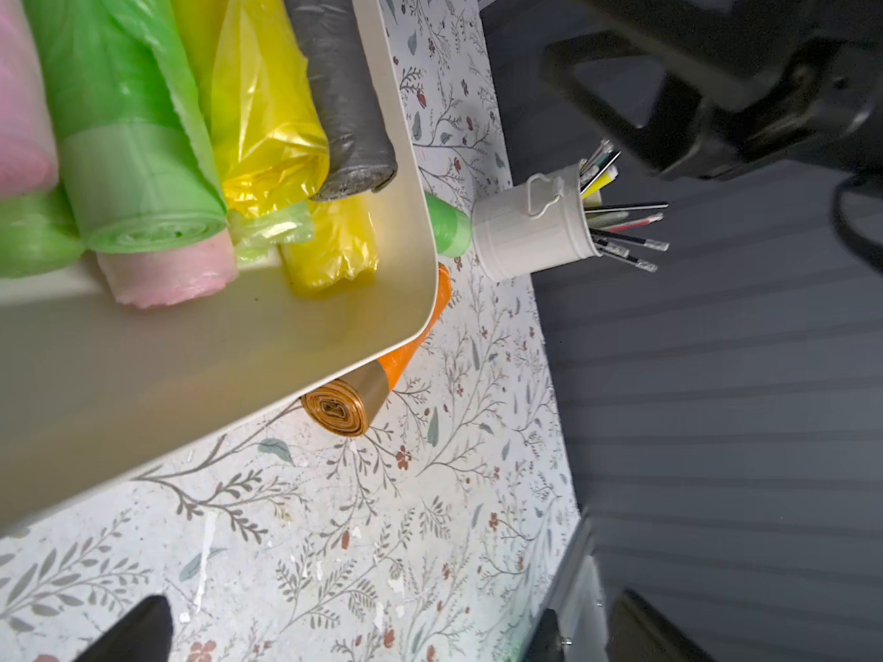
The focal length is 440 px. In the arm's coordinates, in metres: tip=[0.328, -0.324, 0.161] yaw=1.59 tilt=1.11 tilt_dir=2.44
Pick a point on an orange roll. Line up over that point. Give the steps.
Orange roll: pixel (356, 401)
Where the gripper would land: (104, 560)
Offset right in the image ≈ 0.097 m
Offset up in the image ≈ 0.070 m
Image right, in the arm's axes = (cos(yaw), sin(yaw)) = (cos(1.59), sin(1.59)) = (-0.019, 1.000)
Image up, in the arm's axes = (-sin(yaw), cos(yaw)) = (-1.000, -0.019)
Move = offset right · image right + offset up · image up = 0.097 · (-0.019, 1.000) + 0.070 · (-1.000, -0.019) = (-0.072, 0.096) m
New position = tip + move = (0.328, -0.324) + (-0.072, 0.096) = (0.256, -0.228) m
Length of the move = √((-0.072)² + 0.096²) = 0.120 m
Lined up before the move (within 0.02 m)? 0.120 ≥ 0.02, so no
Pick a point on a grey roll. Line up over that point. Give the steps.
Grey roll: pixel (343, 94)
Where the gripper would land: (104, 560)
Offset right in the image ≈ 0.032 m
Offset up in the image ≈ 0.183 m
Image right, in the arm's axes = (cos(yaw), sin(yaw)) = (cos(1.59), sin(1.59)) = (-0.019, 1.000)
Image up, in the arm's axes = (-sin(yaw), cos(yaw)) = (-1.000, -0.019)
Move = offset right · image right + offset up · image up = 0.032 · (-0.019, 1.000) + 0.183 · (-1.000, -0.019) = (-0.184, 0.029) m
New position = tip + move = (0.328, -0.324) + (-0.184, 0.029) = (0.144, -0.295) m
Length of the move = √((-0.184)² + 0.029²) = 0.186 m
Lined up before the move (within 0.02 m)? 0.186 ≥ 0.02, so no
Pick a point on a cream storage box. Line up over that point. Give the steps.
Cream storage box: pixel (29, 393)
Where the gripper would land: (104, 560)
Offset right in the image ≈ -0.036 m
Offset up in the image ≈ 0.058 m
Image right, in the arm's axes = (cos(yaw), sin(yaw)) = (cos(1.59), sin(1.59)) = (-0.019, 1.000)
Image up, in the arm's axes = (-sin(yaw), cos(yaw)) = (-1.000, -0.019)
Move = offset right · image right + offset up · image up = -0.036 · (-0.019, 1.000) + 0.058 · (-1.000, -0.019) = (-0.057, -0.037) m
New position = tip + move = (0.328, -0.324) + (-0.057, -0.037) = (0.271, -0.361) m
Length of the move = √((-0.057)² + (-0.037)²) = 0.068 m
Lined up before the move (within 0.02 m)? 0.068 ≥ 0.02, so no
